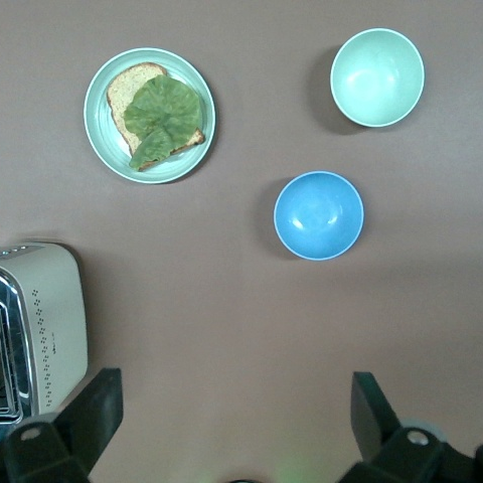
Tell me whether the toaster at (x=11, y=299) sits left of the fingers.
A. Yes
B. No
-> A. Yes
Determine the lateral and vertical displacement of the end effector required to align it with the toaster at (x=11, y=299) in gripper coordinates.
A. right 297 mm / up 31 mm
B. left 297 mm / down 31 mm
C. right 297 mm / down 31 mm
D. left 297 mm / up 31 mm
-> B. left 297 mm / down 31 mm
